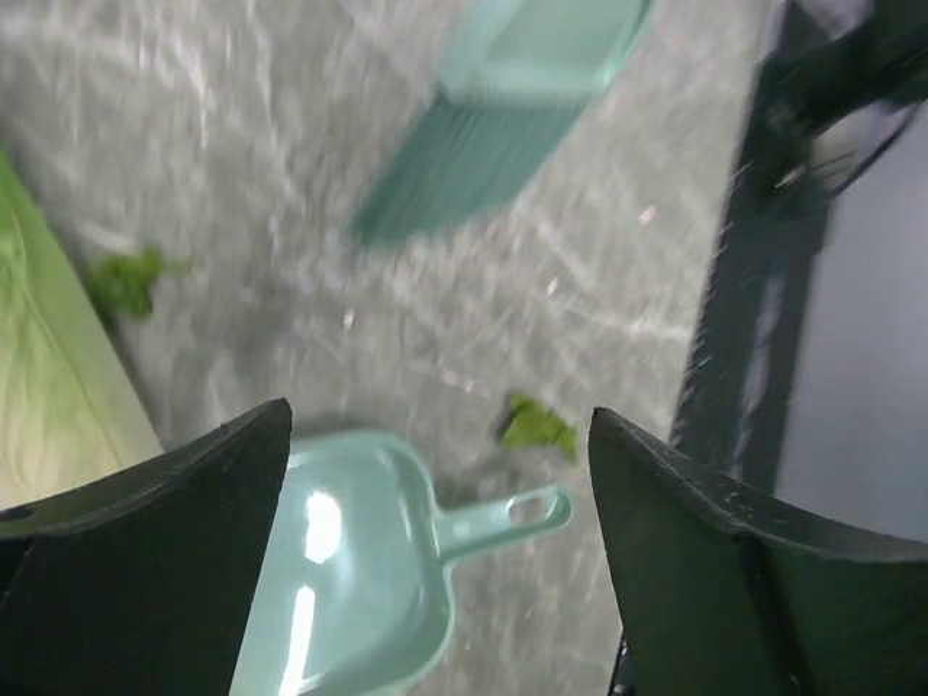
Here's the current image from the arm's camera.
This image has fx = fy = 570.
> Distance of the teal brush from the lens in inches? Roughly is fine.
6 in
> Tell me how wide the handle located at <474, 529> is. Measure in inches. Roughly is fine.
1 in
> Which of these two is further from the camera: the long pale cabbage, the handle located at <474, 529>?
The handle
> Measure how far the long pale cabbage located at <76, 427> and the teal brush located at <527, 64> are from each other. Measure in inches. Roughly is fine.
8 in
